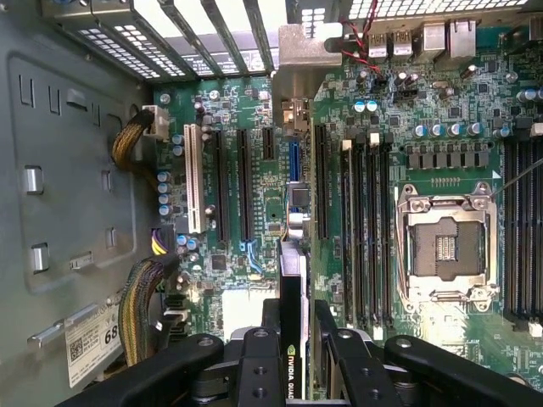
Please report the distance between the lens and the motherboard at pixel (247, 111). I need it in mm. A rough figure will do.
268 millimeters, roughly.
Estimate how far from the lens the surface at (83, 191) is. I need it in mm. A rough figure will do.
Maybe 198 millimeters.
Which one is closer up, the surface at (517, 393) or the surface at (483, 301)?
The surface at (517, 393), it seems.
What depth would a depth sensor at the camera report for the surface at (384, 52), in mm? A rough figure will do.
242 millimeters from the camera.
depth from camera for the surface at (162, 190)
I need it in mm. A rough figure will do.
About 269 millimeters.
